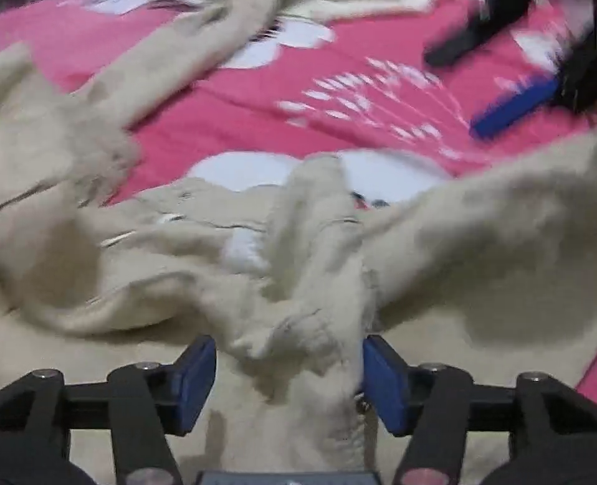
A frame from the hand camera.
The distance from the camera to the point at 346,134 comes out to 38.0 centimetres.
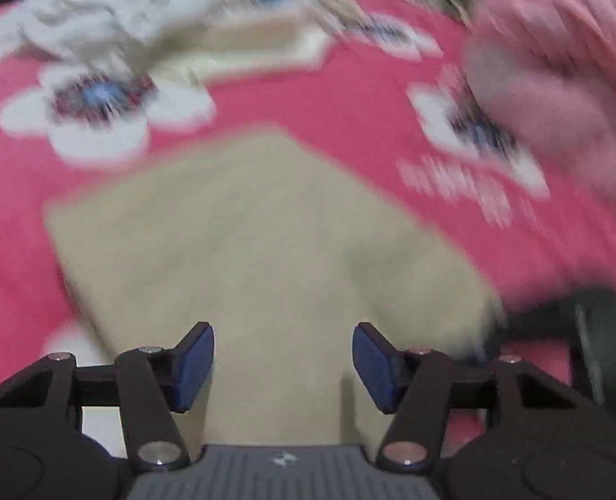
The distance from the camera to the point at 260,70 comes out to 47.8 centimetres.
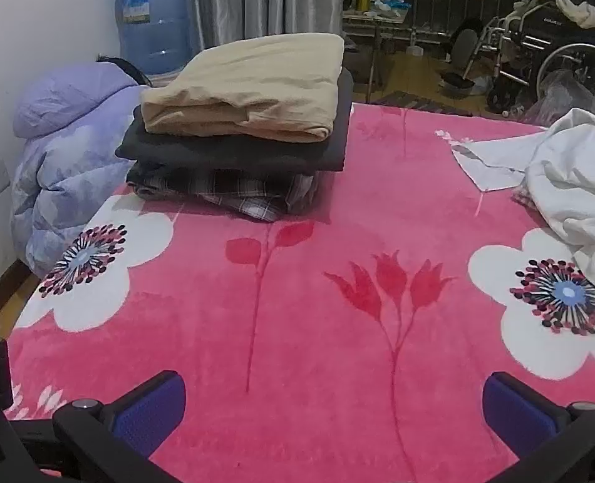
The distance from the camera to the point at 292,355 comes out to 41.2 centimetres.
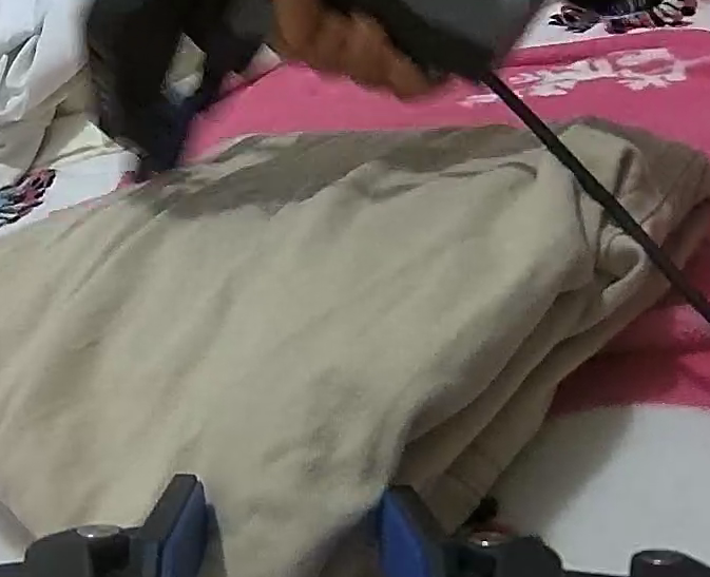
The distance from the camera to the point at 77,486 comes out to 17.7 centimetres.
